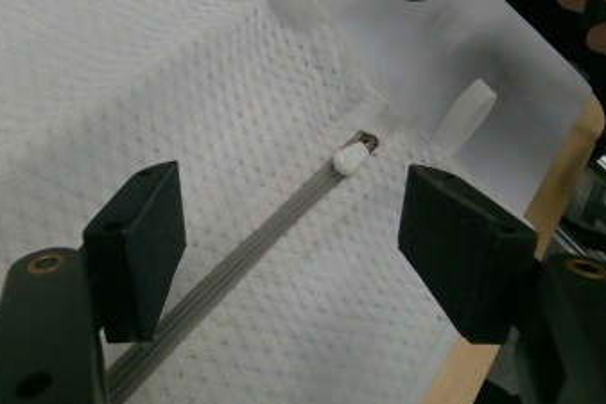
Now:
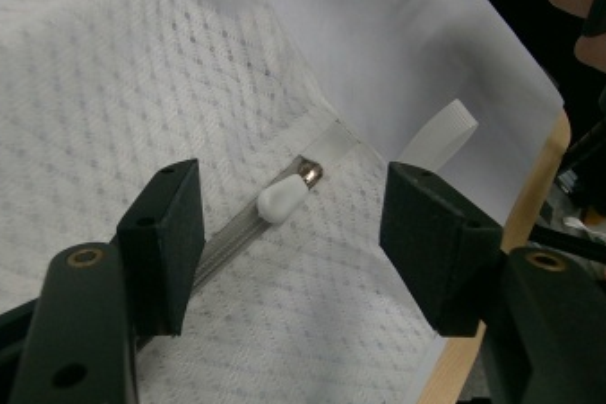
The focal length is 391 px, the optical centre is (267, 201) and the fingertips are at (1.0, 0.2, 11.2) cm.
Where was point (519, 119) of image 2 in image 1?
[545, 107]
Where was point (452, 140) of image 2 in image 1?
[477, 110]
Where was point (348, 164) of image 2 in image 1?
[398, 136]
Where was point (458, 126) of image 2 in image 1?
[480, 98]
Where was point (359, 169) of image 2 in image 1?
[406, 139]
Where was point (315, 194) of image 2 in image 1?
[375, 156]
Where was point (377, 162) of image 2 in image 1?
[420, 135]
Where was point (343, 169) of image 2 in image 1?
[394, 139]
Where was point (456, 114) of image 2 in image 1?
[478, 89]
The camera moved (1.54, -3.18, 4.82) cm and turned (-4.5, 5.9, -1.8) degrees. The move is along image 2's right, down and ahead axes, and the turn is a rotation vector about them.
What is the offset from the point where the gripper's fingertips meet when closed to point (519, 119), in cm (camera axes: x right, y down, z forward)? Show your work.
Same point in image 1: (545, 107)
Lens distortion: small
Without the rotation = (545, 107) rotated by (4.5, -5.9, 1.8) degrees = (496, 89)
Shift in y = 89 - 119 = -30 px
Pixels from centre = 89 - 201 = -112 px
Depth = (focal length * move down - pixels from centre * move ahead) / shift = (391 * (-3.18) - (-112) * 4.82) / (-30) = (-1243.38 - (-539.84)) / (-30) = -703.54 / (-30) = 23.5 cm
Right of the camera ~ 15.3 cm
Down from the camera ~ -4.9 cm
From the fingertips = (right, down, depth) - fingertips = (15.3, -4.9, 23.5) - (1.0, 0.2, 11.2) = (14.3, -5.1, 12.3) cm
If I closed now, would that point be between the fingertips? no
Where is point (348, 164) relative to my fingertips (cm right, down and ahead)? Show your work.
Same point in image 1: (398, 136)
Lens distortion: small
Without the rotation = (398, 136) rotated by (4.5, -5.9, 1.8) degrees = (359, 110)
Shift in y = 110 - 164 = -54 px
Pixels from centre = 110 - 201 = -91 px
Depth = (focal length * move down - pixels from centre * move ahead) / shift = (391 * (-3.18) - (-91) * 4.82) / (-54) = (-1243.38 - (-438.62)) / (-54) = -804.76 / (-54) = 14.9 cm
Right of the camera = (x - centre x) * depth / focal length = (348 - 267) * 14.9 / 391 = 3.1 cm
Down from the camera = (y - centre y) * depth / focal length = (164 - 201) * 14.9 / 391 = -1.4 cm
From the fingertips = (right, down, depth) - fingertips = (3.1, -1.4, 14.9) - (1.0, 0.2, 11.2) = (2.1, -1.6, 3.7) cm
If I closed now, would that point be between the fingertips? no
